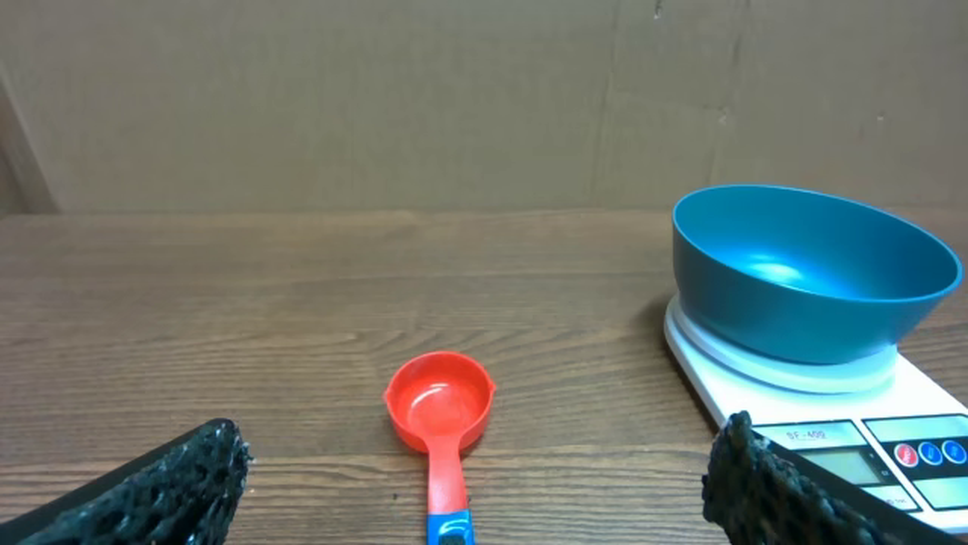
How far are the gripper fingertips from the bowl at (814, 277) (cm)?

39.0 cm

Determine if the end effector, advanced 21 cm along its pointing direction, would still be short of the scale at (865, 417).

no

Should you shift left or right to be lined up with the scale?

right

